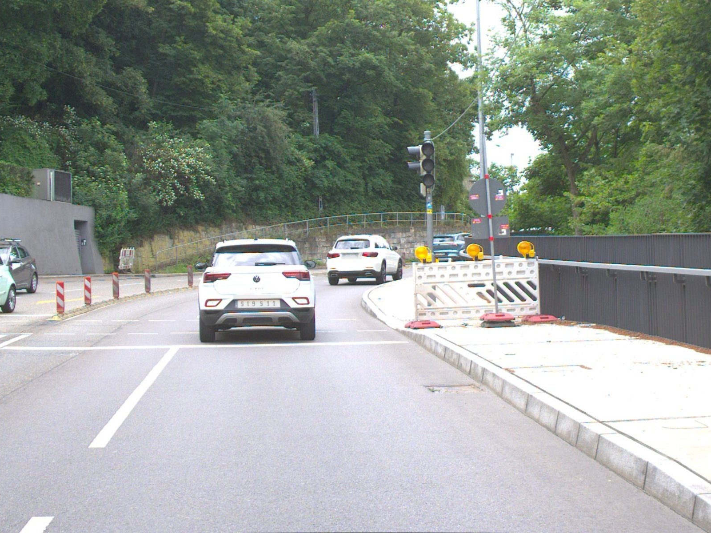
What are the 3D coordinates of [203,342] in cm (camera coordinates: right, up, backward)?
(-230, -115, -2309)

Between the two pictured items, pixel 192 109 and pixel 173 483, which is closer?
pixel 173 483

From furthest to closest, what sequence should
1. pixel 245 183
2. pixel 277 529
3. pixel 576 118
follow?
1. pixel 245 183
2. pixel 576 118
3. pixel 277 529

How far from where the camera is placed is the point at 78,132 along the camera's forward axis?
66218 mm

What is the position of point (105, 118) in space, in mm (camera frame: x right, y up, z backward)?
(-11315, 6670, -68993)

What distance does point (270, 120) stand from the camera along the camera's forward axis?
244ft

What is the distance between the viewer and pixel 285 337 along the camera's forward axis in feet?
79.4

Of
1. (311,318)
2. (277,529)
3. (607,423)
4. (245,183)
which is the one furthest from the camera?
(245,183)

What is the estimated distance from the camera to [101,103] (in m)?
72.4

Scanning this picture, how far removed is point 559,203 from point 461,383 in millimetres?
36510

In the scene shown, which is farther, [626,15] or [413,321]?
[626,15]

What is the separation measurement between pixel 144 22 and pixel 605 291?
182 ft

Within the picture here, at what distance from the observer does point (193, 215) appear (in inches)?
2767

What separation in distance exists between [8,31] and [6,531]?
55009mm

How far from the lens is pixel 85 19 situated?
64018 millimetres

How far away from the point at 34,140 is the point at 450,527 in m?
57.4

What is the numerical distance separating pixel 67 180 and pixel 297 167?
709 inches

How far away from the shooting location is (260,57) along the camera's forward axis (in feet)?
250

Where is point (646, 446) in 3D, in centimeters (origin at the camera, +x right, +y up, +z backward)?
(191, -117, -996)

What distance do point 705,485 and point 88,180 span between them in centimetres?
5741

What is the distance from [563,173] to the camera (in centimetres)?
4551

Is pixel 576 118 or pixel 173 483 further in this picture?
pixel 576 118

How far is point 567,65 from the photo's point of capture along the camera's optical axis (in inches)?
1701
